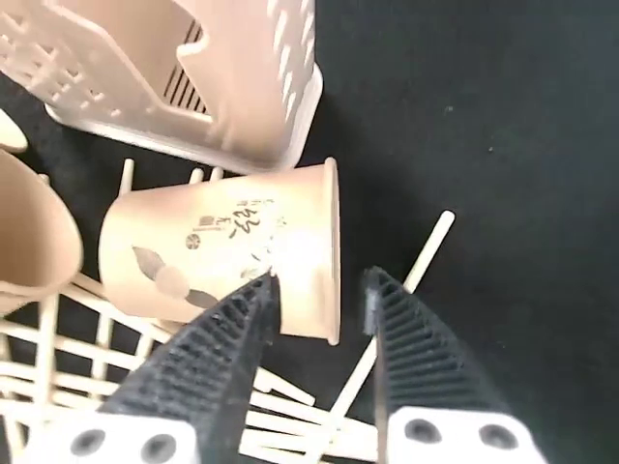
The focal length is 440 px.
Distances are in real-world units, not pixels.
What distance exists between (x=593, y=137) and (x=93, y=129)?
0.823ft

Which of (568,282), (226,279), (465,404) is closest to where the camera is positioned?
(465,404)

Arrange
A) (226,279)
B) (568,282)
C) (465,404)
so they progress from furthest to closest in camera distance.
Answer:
(568,282) > (226,279) > (465,404)

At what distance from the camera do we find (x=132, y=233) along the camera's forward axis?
0.556 ft

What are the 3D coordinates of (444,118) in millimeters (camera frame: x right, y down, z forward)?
(71, -54, 222)

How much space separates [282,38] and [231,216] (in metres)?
0.062

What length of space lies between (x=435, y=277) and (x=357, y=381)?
6.1 centimetres

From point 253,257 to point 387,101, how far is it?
119 mm

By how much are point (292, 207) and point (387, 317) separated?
5.6 cm

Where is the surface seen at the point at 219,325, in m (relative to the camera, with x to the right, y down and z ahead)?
(-0.021, 0.025, 0.110)

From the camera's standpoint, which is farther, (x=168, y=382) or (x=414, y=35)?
(x=414, y=35)

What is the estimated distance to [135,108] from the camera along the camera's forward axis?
19.2 cm

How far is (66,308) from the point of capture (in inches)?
8.41

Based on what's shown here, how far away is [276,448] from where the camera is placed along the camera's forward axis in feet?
0.649

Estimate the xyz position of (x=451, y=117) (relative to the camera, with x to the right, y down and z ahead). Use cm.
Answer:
(7.4, -5.5, 22.2)

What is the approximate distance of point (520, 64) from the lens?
22.5cm

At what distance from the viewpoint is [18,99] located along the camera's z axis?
23.4cm

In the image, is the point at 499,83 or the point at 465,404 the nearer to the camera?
the point at 465,404

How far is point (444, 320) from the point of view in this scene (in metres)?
0.205

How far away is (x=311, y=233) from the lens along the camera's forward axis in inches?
5.80

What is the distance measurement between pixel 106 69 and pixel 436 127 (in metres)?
0.151

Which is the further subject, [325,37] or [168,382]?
[325,37]

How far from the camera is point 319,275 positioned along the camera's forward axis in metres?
0.146
